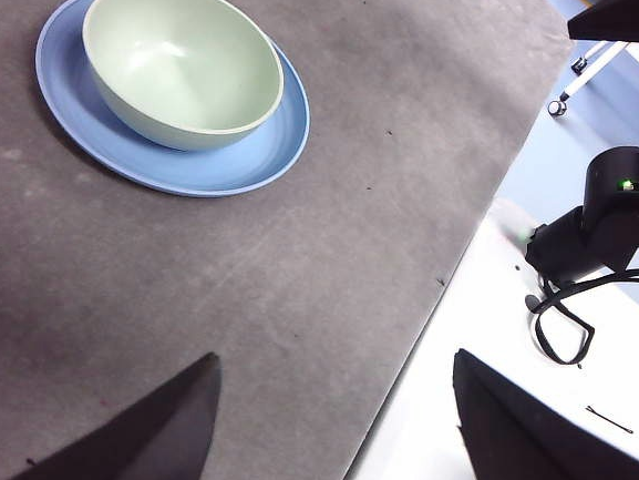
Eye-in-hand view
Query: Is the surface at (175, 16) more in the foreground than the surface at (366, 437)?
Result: Nope.
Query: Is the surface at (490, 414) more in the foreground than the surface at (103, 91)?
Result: Yep.
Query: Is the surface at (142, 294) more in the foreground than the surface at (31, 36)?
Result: Yep.
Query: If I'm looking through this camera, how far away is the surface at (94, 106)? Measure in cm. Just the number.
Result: 37.2
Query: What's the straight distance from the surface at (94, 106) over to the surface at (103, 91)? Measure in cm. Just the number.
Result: 4.5
